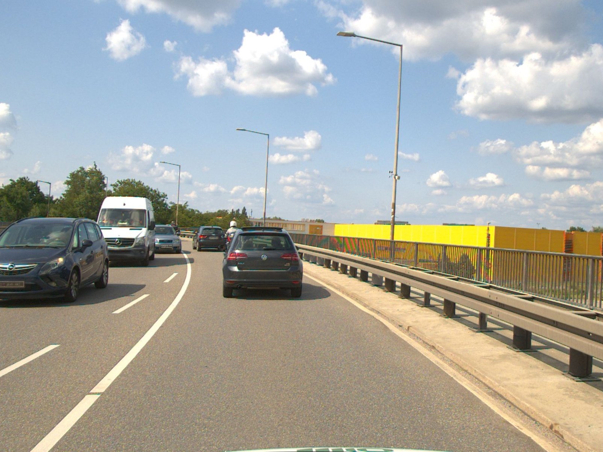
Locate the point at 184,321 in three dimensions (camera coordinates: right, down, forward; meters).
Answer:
(-1.85, 1.43, 9.65)

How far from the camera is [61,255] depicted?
1195 centimetres

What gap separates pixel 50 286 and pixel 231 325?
4.42 meters

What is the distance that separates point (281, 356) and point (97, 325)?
360 cm

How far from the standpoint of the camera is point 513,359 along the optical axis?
6.61m

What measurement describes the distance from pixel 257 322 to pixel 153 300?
368 cm

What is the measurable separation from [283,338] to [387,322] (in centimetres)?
214

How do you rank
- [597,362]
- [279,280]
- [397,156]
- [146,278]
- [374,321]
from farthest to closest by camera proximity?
[397,156] → [146,278] → [279,280] → [374,321] → [597,362]

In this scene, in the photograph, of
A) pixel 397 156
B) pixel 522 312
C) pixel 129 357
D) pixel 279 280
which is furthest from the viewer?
pixel 397 156

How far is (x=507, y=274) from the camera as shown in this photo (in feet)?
45.9

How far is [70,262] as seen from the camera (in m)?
12.0

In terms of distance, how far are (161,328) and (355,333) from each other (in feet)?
9.35

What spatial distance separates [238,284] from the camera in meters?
12.2

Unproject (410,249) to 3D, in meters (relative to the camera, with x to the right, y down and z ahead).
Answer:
(3.82, 0.80, 21.29)

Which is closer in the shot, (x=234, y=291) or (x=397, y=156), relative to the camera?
(x=234, y=291)

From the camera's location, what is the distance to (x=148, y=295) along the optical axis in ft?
43.6

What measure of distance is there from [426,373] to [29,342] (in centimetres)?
505

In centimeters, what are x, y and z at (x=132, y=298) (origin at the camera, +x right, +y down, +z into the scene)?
(-350, 144, 1267)

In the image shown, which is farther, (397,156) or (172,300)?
(397,156)

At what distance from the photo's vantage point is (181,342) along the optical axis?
26.2 feet

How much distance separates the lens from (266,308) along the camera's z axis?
1122 centimetres

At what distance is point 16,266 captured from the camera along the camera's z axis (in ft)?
38.1

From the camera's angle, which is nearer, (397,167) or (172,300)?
(172,300)
